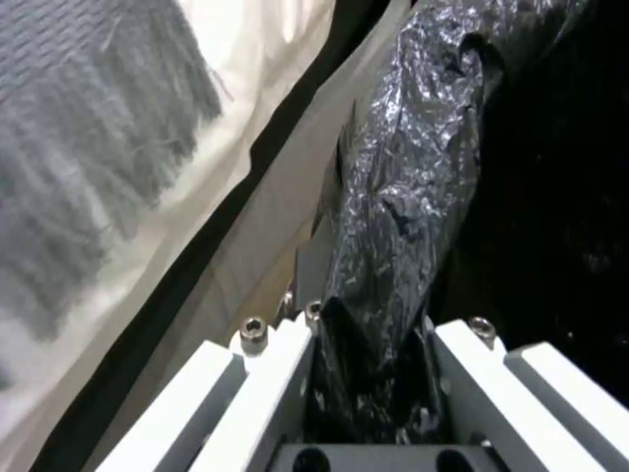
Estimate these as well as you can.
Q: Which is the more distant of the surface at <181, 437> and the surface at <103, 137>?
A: The surface at <103, 137>
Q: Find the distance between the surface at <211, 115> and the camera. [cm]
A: 31.4 centimetres
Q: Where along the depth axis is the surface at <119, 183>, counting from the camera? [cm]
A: 24.6 centimetres
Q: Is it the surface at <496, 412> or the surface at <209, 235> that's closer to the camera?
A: The surface at <496, 412>
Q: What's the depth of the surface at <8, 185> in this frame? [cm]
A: 18.9 centimetres
